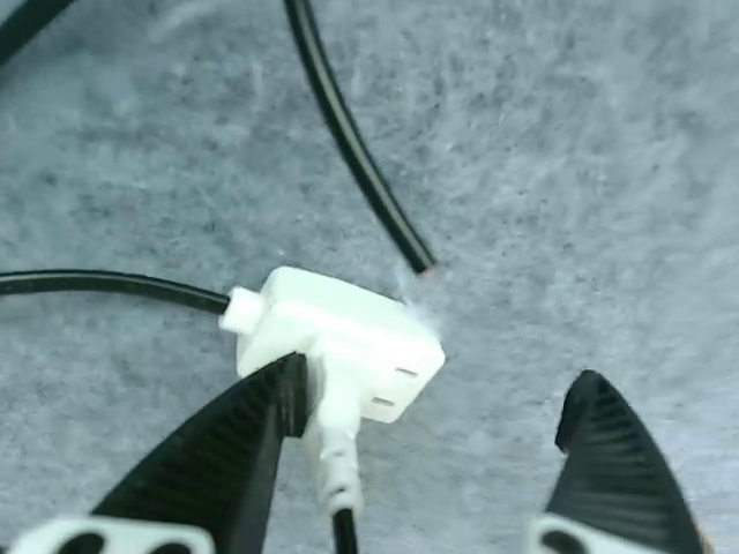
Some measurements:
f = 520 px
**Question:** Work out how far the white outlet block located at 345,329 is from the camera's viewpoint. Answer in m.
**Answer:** From the viewpoint of this photo, the white outlet block located at 345,329 is 0.146 m away.

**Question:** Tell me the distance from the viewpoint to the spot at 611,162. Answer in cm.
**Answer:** The spot at 611,162 appears at a camera distance of 13.7 cm.

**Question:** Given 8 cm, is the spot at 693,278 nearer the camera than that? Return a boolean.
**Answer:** false

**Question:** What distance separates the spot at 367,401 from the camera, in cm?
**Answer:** The estimated depth of the spot at 367,401 from the camera is 16.0 cm.

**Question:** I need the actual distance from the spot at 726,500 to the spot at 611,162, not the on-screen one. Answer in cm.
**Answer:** The direct distance between the spot at 726,500 and the spot at 611,162 works out to 19.4 cm.

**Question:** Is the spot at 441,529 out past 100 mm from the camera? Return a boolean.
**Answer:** true

